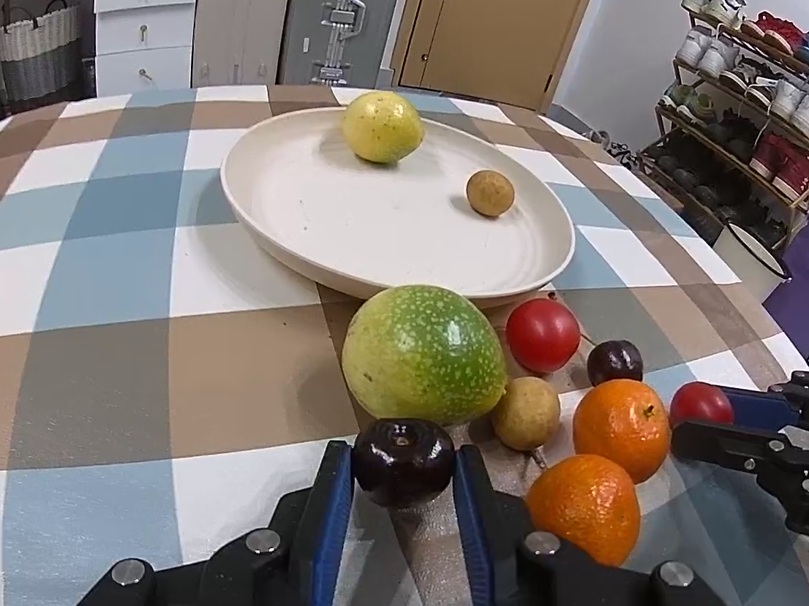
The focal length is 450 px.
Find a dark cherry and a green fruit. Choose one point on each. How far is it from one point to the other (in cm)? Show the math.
Dark cherry: at (404, 460), depth ≈ 11.2 cm
Green fruit: at (420, 351), depth ≈ 12.7 cm
Gap across the image ≈ 2.8 cm
Depth gap = 12.7 − 11.2 = 1.5 cm
Distance = √(gap across the image² + depth gap²) = √(2.8² + 1.5²) = 3.2 cm
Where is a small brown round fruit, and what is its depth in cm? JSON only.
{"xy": [489, 193], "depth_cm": 25.2}
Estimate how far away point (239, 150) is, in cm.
22.1
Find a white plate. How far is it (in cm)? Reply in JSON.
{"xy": [360, 226], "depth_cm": 23.0}
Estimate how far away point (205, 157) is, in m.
0.256
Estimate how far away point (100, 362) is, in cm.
14.4
